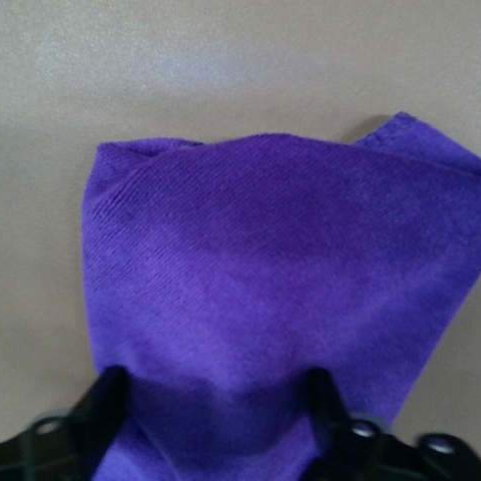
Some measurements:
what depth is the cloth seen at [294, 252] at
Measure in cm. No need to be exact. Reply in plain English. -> The depth at the cloth seen at [294, 252] is 12 centimetres.
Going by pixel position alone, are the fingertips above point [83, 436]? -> Yes.
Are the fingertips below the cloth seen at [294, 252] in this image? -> Yes.
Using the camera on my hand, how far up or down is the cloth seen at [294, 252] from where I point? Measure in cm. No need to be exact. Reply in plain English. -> The up/down offset of the cloth seen at [294, 252] from the tool axis, in the gripper's frame, is 6 centimetres up.
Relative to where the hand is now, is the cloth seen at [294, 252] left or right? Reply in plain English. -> With respect to the fingers, the cloth seen at [294, 252] is located on the right.
